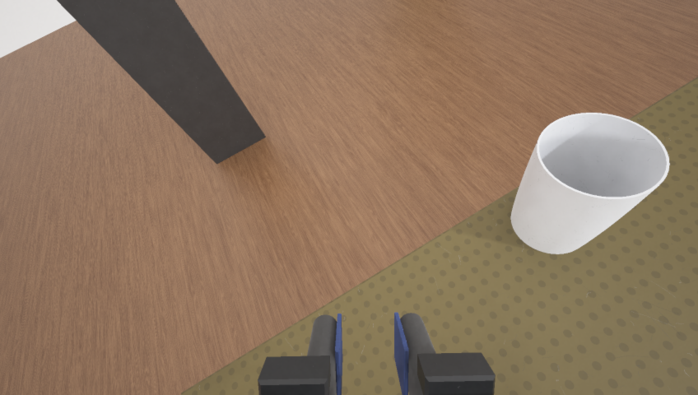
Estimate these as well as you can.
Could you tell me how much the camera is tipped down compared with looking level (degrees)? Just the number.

56

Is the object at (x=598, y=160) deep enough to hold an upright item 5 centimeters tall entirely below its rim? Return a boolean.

true

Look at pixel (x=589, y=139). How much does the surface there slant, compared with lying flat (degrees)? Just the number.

89

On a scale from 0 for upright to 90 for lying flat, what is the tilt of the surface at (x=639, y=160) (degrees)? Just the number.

0

